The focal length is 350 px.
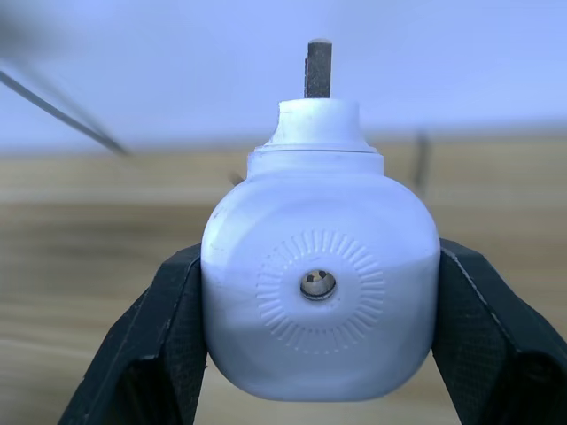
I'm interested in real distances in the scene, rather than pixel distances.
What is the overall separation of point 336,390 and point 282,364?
1.4 cm

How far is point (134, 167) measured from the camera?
1.161 ft

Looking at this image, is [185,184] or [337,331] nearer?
[337,331]

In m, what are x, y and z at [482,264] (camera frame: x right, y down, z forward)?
(0.043, 0.011, 0.075)

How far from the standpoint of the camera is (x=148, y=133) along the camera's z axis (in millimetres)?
354

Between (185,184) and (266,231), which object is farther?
(185,184)

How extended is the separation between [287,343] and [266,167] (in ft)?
0.134

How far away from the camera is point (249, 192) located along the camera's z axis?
0.265 feet

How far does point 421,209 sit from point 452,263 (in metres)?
0.014

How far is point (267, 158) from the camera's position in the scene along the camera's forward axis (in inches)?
3.27

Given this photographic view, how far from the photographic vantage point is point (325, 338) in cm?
7.9

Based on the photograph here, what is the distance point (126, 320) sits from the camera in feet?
0.211

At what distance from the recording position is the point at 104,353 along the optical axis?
60 millimetres

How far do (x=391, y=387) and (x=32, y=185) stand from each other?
43.9 centimetres

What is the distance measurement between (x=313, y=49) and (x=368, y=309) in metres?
0.069

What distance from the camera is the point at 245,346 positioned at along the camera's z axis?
79 millimetres

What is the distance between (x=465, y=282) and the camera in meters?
0.071

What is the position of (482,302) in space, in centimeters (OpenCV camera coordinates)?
(3.7, 1.7, 6.4)

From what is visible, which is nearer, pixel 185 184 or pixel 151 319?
pixel 151 319

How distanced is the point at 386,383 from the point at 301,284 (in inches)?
1.21

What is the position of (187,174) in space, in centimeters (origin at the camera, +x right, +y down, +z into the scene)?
(-9.4, -3.6, 33.3)
